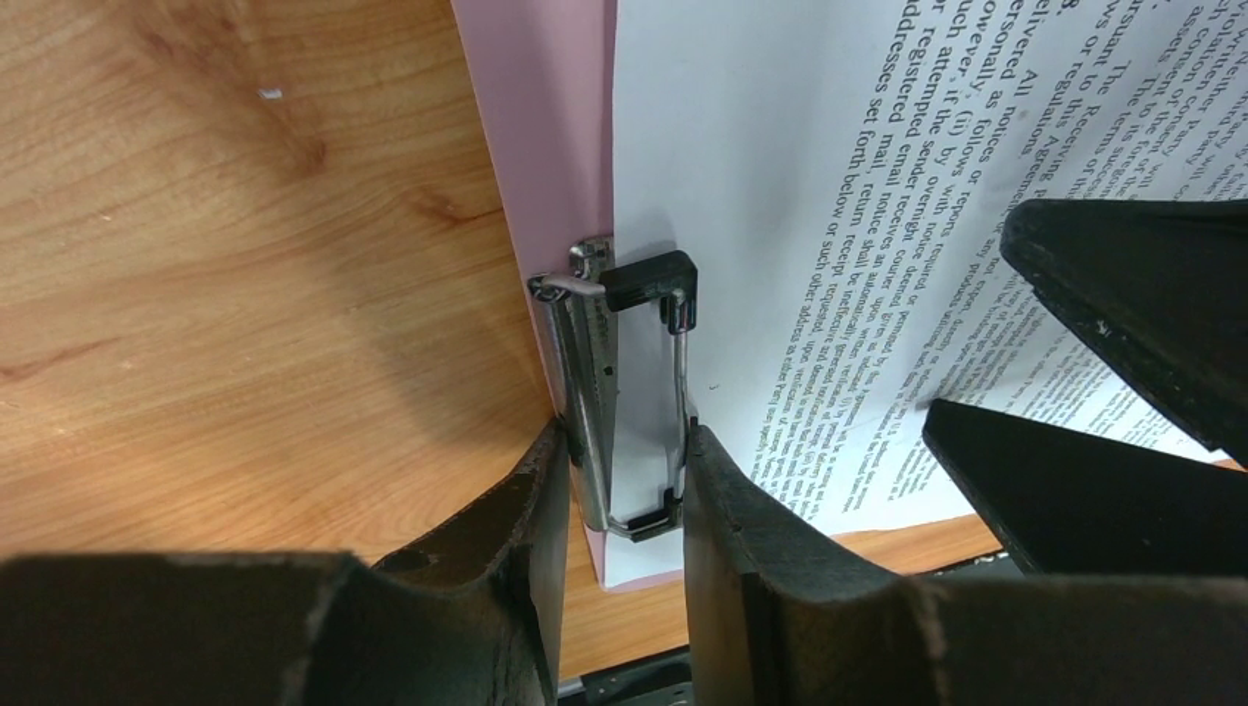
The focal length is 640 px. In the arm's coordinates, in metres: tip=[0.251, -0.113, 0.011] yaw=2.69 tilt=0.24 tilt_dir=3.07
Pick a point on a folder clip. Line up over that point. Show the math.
Folder clip: at (579, 297)
Spot straight below the gripper: (629, 433)
Gap right in the picture ≈ -0.011 m
Gap up in the picture ≈ 0.048 m
Picture right, in the arm's axes = (cos(yaw), sin(yaw)) = (cos(2.69), sin(2.69)) = (-0.900, 0.436)
Picture up, in the arm's axes = (-sin(yaw), cos(yaw)) = (-0.436, -0.900)
Move = gap right · picture right + gap up · picture up = -0.011 · (-0.900, 0.436) + 0.048 · (-0.436, -0.900) = (-0.011, -0.048) m
Goal = tip + move = (0.251, -0.113) + (-0.011, -0.048) = (0.240, -0.161) m
Distance to move = √((-0.011)² + (-0.048)²) = 0.049 m
Lined up to begin with (within 0.02 m)? 0.049 ≥ 0.02, so no
